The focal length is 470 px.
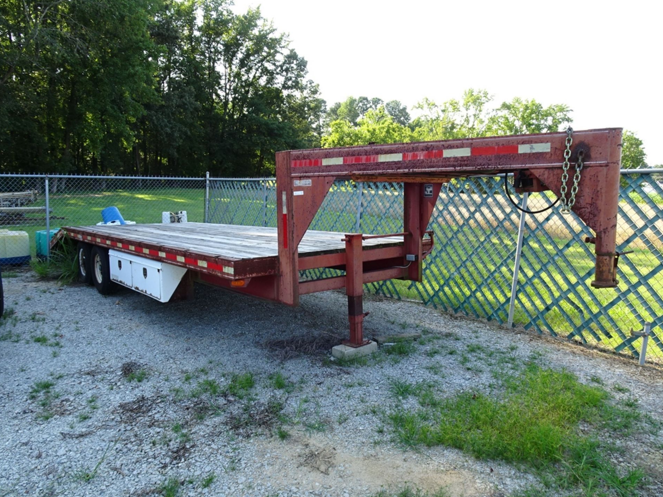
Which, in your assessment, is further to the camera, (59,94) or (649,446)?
(59,94)

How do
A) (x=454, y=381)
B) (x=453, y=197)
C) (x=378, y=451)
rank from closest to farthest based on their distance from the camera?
(x=378, y=451) < (x=454, y=381) < (x=453, y=197)

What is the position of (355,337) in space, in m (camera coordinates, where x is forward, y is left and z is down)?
(4.64, -0.24, 0.87)

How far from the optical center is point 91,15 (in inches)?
925

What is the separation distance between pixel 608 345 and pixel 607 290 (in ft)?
5.31

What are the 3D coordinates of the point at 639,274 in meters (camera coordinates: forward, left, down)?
(4.58, -2.98, 0.25)

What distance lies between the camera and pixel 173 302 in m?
6.50

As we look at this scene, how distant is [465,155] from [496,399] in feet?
6.22

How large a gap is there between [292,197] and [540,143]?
6.52 feet

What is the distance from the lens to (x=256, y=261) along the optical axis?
4024 millimetres

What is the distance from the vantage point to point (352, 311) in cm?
457

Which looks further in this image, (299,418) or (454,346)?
(454,346)

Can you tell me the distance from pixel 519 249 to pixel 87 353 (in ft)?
15.6

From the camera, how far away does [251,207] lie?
10.1 meters

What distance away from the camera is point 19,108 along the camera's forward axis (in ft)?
90.3

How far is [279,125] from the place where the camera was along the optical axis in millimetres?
45804

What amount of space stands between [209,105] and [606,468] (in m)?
48.8

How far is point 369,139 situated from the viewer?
5011 cm

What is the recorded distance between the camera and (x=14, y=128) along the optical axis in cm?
2838

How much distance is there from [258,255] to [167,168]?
149ft

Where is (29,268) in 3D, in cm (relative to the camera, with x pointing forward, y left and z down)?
(896, 572, 39)

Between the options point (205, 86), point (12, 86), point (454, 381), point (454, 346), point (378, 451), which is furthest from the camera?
point (205, 86)

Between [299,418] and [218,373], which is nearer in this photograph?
[299,418]
